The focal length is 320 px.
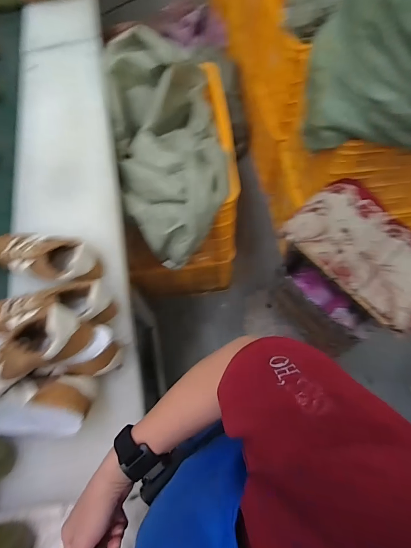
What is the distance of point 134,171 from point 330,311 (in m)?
0.78

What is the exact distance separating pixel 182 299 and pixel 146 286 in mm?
161

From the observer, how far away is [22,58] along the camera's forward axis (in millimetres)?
1022

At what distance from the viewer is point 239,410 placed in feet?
0.90

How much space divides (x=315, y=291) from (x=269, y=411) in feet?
3.04

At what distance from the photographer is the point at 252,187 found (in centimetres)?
189.8

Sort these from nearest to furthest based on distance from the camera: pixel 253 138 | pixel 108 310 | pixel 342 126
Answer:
pixel 108 310 < pixel 342 126 < pixel 253 138

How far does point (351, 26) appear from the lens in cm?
71.2

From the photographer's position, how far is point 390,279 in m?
0.82

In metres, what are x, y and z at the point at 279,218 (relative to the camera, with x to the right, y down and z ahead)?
(0.352, -0.265, 1.538)

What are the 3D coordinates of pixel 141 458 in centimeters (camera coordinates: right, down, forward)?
(-7.1, 20.4, 35.6)

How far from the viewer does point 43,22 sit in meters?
1.13

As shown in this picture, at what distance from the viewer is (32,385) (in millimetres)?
522

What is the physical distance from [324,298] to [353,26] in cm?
74.1

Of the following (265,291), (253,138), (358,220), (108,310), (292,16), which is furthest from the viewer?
(253,138)

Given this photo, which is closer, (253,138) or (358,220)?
(358,220)

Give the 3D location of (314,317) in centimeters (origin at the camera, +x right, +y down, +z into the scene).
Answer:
(35.9, 14.4, 105.7)

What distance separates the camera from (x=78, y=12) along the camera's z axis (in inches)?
44.97

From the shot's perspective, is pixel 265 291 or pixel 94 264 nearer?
pixel 94 264

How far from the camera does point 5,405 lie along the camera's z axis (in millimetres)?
518

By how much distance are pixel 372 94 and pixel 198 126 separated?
46.3 cm

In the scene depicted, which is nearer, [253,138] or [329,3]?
[329,3]

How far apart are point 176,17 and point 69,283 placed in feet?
7.65
